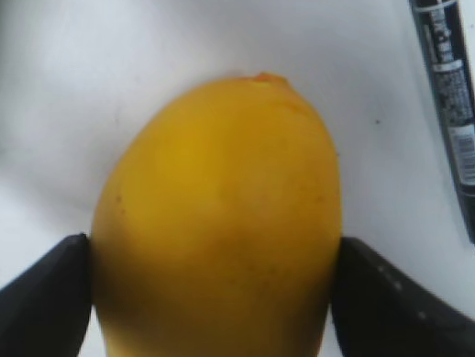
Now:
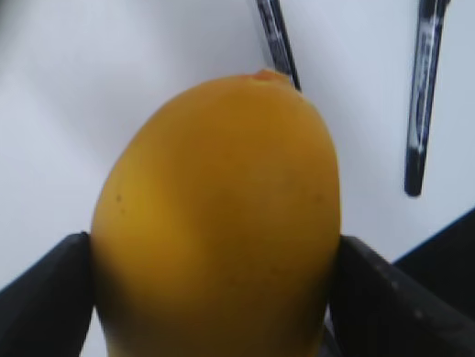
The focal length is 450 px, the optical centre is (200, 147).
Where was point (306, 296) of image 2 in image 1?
on the gripper
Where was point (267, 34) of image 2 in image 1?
[432, 60]
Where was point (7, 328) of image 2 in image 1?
on the gripper
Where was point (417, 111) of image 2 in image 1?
out of view
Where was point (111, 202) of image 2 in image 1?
moved
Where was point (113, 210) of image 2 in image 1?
moved
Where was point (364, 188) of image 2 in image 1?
out of view
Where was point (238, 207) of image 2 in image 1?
moved
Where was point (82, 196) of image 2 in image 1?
hidden
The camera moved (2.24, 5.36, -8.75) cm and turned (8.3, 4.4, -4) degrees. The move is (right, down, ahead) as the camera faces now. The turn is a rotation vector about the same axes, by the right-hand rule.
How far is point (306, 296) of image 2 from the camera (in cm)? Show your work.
In image 1: it moves with the camera, so can't triangulate
Estimated depth ~ 10.0 cm
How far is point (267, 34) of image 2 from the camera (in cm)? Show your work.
In image 1: (432, 60)
Lens distortion: small
Corrected for the turn = (432, 60) rotated by (-8.3, -4.4, 4) degrees = (390, 142)
Shift in x = 390 - 267 = 123 px
Pixels from centre = 390 - 200 = 190 px
Depth = (focal length * move right - pixels from centre * move ahead) / shift = (450 * 2.24 - 190 * (-8.75)) / 123 = (1008 - (-1662.5)) / 123 = 2670.5 / 123 = 21.7 cm
